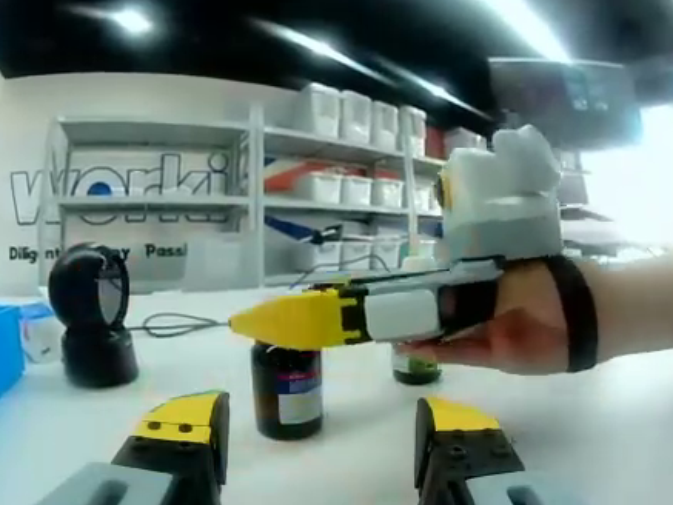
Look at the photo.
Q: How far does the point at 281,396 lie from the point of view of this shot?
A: 190 millimetres.
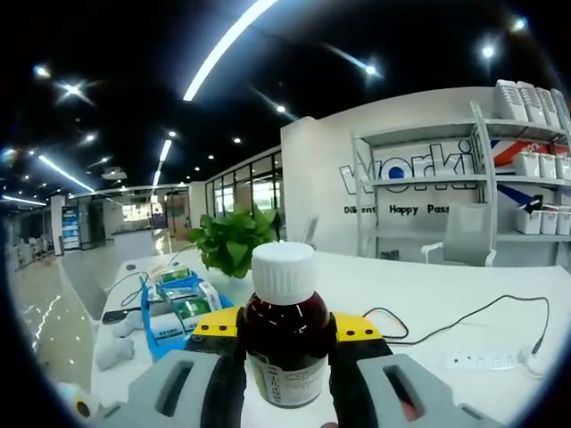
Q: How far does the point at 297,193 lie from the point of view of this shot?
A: 3181 millimetres.
